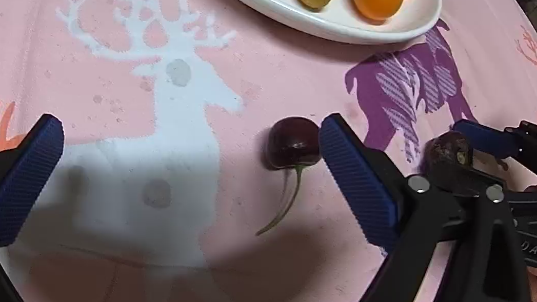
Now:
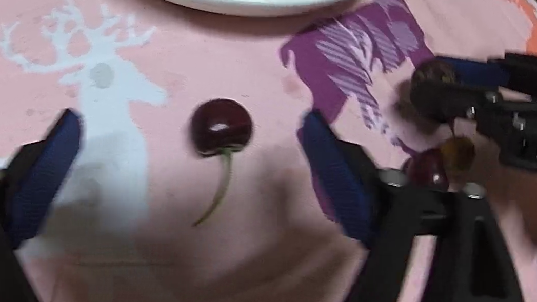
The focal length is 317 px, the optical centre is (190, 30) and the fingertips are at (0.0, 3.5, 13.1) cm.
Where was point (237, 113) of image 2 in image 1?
[313, 133]
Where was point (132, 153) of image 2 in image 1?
[205, 157]
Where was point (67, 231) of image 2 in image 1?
[132, 231]
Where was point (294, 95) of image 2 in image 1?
[354, 121]
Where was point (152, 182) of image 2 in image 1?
[221, 189]
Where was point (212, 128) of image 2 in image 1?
[293, 145]
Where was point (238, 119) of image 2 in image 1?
[314, 140]
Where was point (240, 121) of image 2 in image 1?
[315, 141]
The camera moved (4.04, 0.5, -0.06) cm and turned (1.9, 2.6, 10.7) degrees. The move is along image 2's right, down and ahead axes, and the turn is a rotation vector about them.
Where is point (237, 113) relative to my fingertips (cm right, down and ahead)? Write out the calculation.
Match in image 1: (313, 133)
Lens distortion: too large to triangulate
Depth by eye ≈ 13.8 cm
Right of the camera = (x − centre x) × depth ÷ focal length = (237 − 190) × 13.8 ÷ 317 = 2.0 cm
Down from the camera = (y − centre y) × depth ÷ focal length = (113 − 30) × 13.8 ÷ 317 = 3.6 cm
From the fingertips = (right, down, depth) − fingertips = (2.0, 3.6, 13.8) − (0.0, 3.5, 13.1) = (2.0, 0.1, 0.7) cm
Would the fingertips close on that exact spot? maybe
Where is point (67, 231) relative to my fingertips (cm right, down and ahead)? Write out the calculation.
Match in image 1: (132, 231)
Lens distortion: too large to triangulate
Depth by eye ≈ 11.2 cm
Right of the camera ≈ -5.5 cm
Down from the camera ≈ 8.9 cm
From the fingertips = (right, down, depth) − fingertips = (-5.5, 8.9, 11.2) − (0.0, 3.5, 13.1) = (-5.5, 5.4, -1.9) cm
Would the fingertips close on that exact spot? no
